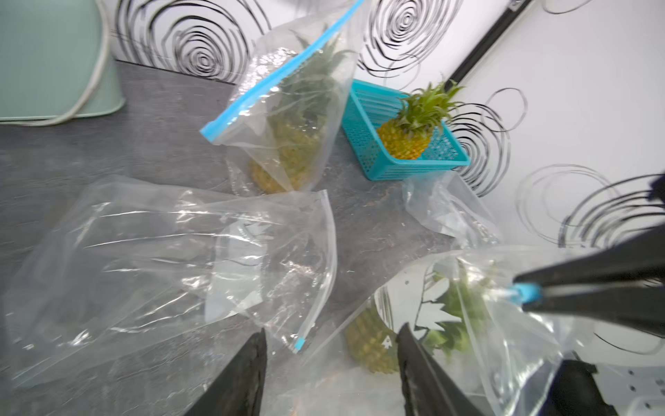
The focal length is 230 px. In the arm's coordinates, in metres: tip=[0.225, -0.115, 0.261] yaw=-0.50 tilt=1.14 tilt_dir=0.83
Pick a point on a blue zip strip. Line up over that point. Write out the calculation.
Blue zip strip: pixel (213, 129)
Going straight down, the gripper lands at: (233, 370)
Error right in the image ≈ -0.082 m
Error up in the image ≈ 0.160 m
Image right, in the arm's axes = (cos(yaw), sin(yaw)) = (cos(-0.50), sin(-0.50)) = (0.878, -0.479)
Image up, in the arm's axes = (-sin(yaw), cos(yaw)) = (0.479, 0.878)
Move = error right · image right + error up · image up = -0.082 · (0.878, -0.479) + 0.160 · (0.479, 0.878) = (0.005, 0.180) m
Goal = tip + move = (0.225, -0.115) + (0.005, 0.180) = (0.230, 0.065) m
Distance to move = √(0.005² + 0.180²) = 0.180 m
Lined up before the move (within 0.02 m)? 0.180 ≥ 0.02, so no
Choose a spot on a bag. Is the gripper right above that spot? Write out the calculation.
Bag: pixel (280, 120)
Going straight down, the gripper lands at: (233, 370)
Error right in the image ≈ -0.025 m, ignoring height (the point only appears right of the landing spot because of the viewpoint)
Error up in the image ≈ 0.221 m
Image right, in the arm's axes = (cos(yaw), sin(yaw)) = (cos(-0.50), sin(-0.50)) = (0.878, -0.479)
Image up, in the arm's axes = (-sin(yaw), cos(yaw)) = (0.479, 0.878)
Move = error right · image right + error up · image up = -0.025 · (0.878, -0.479) + 0.221 · (0.479, 0.878) = (0.084, 0.206) m
Goal = tip + move = (0.225, -0.115) + (0.084, 0.206) = (0.309, 0.091) m
Distance to move = √(0.084² + 0.206²) = 0.222 m
Lined up (within 0.02 m)? 0.222 ≥ 0.02, so no
